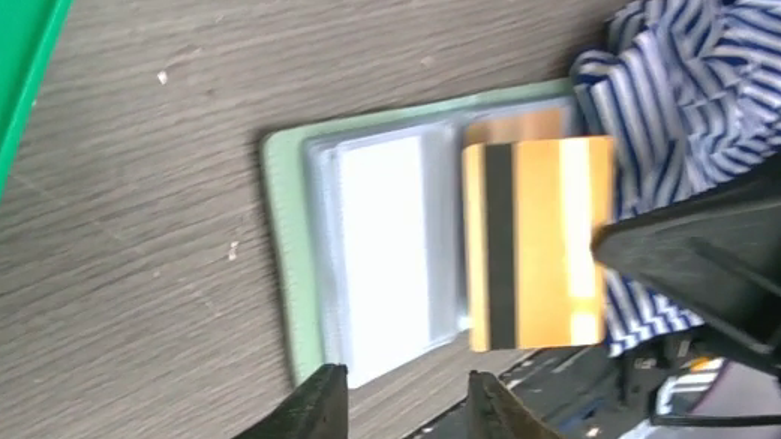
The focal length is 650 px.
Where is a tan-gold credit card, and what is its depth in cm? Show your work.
Location: (537, 244)
Endpoints: (538, 138), (538, 348)
Apparent size = 348 − 138 = 210 px
Physical size ≈ 8.3 cm
Depth = focal length × physical size / apparent size = 650 × 8.3 / 210 = 25.7 cm
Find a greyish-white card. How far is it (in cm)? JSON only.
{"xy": [380, 259], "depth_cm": 23.8}
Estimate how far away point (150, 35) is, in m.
0.177
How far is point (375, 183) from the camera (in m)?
0.227
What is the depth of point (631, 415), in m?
0.428
